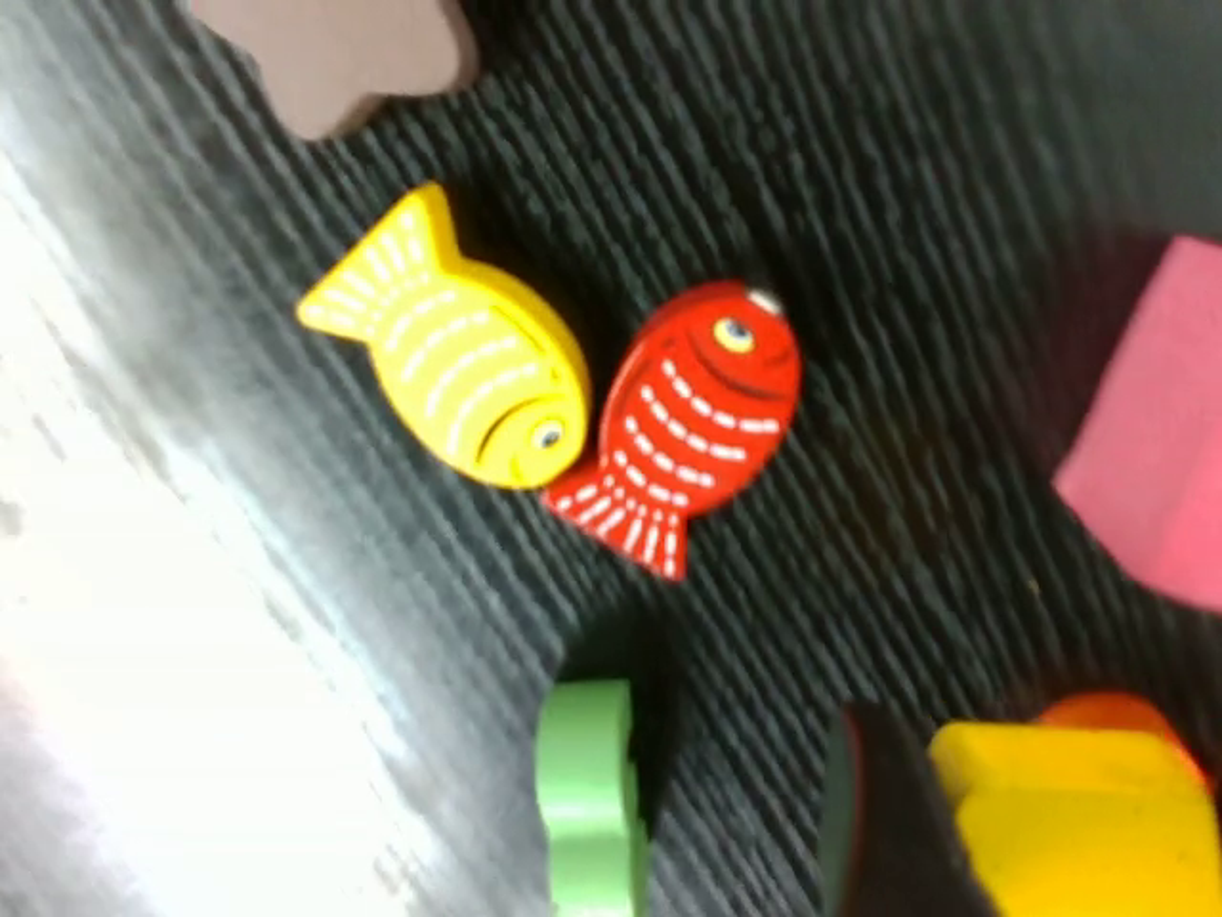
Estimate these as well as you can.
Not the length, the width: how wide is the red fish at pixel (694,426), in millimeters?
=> 24 mm or so.
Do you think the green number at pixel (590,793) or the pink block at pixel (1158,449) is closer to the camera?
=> The closer one is the pink block.
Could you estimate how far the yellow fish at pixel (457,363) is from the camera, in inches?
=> Its depth is about 6.1 in.
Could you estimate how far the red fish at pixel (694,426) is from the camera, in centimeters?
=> I'd say 15.6 cm.
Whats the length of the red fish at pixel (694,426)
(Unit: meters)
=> Roughly 0.042 m.
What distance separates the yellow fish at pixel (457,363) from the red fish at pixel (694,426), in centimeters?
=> About 3.3 cm apart.
